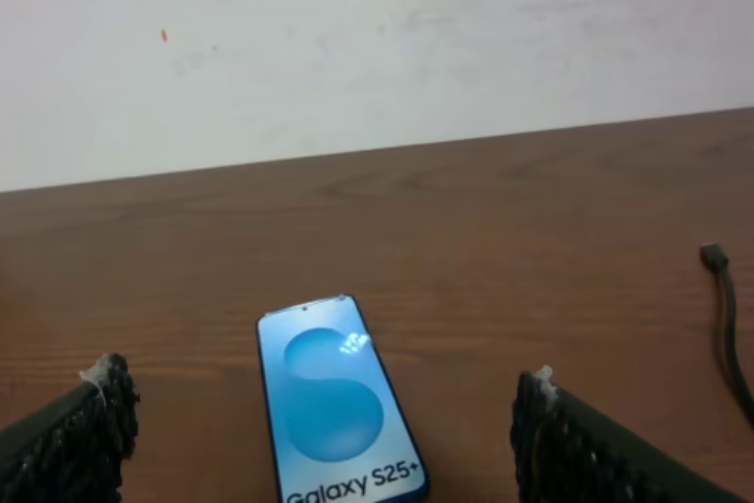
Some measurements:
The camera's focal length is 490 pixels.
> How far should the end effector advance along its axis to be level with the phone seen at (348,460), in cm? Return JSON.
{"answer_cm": 10}
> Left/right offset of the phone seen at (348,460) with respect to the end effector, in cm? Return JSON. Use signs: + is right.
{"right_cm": 1}
